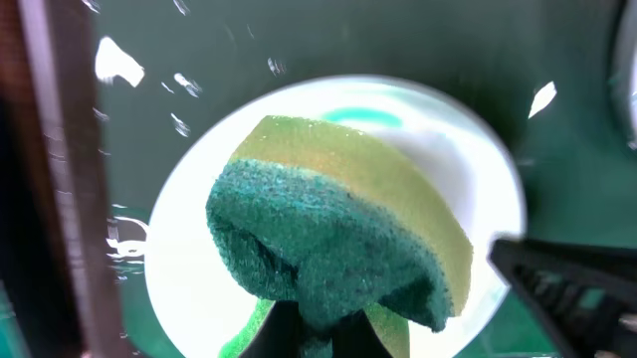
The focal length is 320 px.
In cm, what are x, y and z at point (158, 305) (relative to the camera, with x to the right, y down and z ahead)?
(-8.7, 6.8, 17.3)

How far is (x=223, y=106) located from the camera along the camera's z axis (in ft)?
0.473

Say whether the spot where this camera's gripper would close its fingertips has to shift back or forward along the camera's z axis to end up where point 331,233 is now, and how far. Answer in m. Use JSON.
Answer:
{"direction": "back", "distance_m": 0.024}

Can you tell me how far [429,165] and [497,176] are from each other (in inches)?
1.53

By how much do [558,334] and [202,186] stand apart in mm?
177

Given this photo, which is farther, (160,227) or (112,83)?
(160,227)

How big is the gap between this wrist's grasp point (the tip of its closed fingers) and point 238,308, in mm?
104

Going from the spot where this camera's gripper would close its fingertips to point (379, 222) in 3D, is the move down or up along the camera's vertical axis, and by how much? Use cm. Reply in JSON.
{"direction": "up", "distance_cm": 2.4}

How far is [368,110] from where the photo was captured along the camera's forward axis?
15.0 cm

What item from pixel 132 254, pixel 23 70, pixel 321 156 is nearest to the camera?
pixel 321 156

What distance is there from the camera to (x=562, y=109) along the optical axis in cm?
16.6

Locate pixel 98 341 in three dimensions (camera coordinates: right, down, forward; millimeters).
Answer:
(-120, 88, 173)

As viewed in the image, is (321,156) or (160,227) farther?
(160,227)

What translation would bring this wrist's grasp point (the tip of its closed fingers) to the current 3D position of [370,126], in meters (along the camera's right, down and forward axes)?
(0.025, -0.059, 0.057)

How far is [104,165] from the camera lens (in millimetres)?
146

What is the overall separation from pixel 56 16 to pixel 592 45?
0.237 meters

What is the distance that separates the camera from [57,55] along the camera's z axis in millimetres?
128

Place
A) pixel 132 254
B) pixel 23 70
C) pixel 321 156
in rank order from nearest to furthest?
pixel 321 156 → pixel 23 70 → pixel 132 254

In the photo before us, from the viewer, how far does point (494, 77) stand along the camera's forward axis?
0.509 feet

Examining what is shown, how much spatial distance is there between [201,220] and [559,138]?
19.3cm

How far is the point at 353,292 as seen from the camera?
0.073 metres

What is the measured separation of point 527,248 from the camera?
0.488ft

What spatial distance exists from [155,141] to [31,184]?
58 mm

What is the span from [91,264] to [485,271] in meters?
0.212

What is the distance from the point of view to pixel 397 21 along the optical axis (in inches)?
5.54

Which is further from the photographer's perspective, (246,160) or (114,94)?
(114,94)

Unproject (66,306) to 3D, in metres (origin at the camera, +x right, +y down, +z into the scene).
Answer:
(-0.130, 0.065, 0.164)
